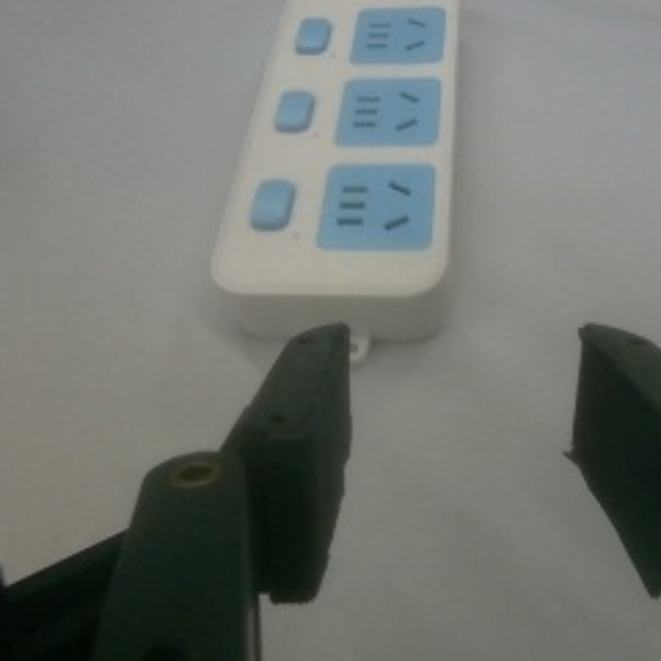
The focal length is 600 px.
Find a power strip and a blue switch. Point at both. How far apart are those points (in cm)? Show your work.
Power strip: pixel (334, 232), depth ≈ 18.1 cm
Blue switch: pixel (298, 103), depth ≈ 20.8 cm
Offset in the image plane ≈ 5.2 cm
Depth offset = 20.8 - 18.1 = 2.7 cm
Distance = √(offset in the image plane² + depth offset²) = √(5.2² + 2.7²) = 5.9 cm
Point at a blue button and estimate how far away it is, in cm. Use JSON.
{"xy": [276, 188], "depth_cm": 19.0}
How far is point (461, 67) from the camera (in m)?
0.259
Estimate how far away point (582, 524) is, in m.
0.165
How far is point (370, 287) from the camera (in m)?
0.172
